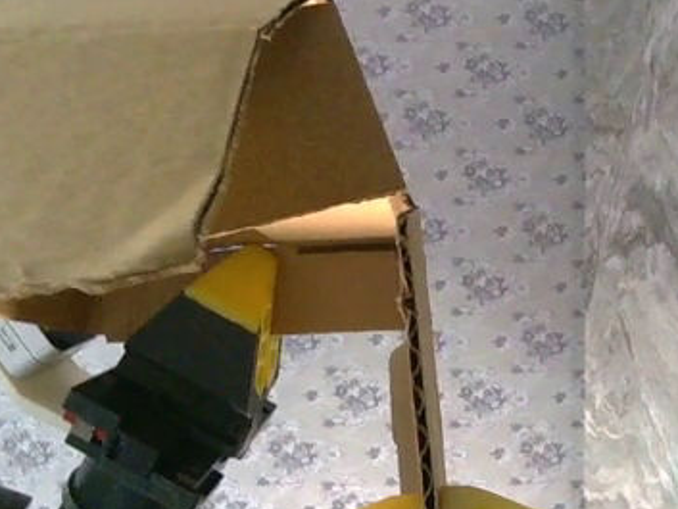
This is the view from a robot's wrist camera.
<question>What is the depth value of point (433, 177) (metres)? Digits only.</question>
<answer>0.787</answer>
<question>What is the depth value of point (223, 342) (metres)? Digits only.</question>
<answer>0.316</answer>
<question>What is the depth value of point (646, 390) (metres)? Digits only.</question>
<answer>0.570</answer>
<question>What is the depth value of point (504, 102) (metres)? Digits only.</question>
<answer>0.790</answer>
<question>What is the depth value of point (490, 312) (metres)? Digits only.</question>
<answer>0.773</answer>
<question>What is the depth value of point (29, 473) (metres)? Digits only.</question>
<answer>0.737</answer>
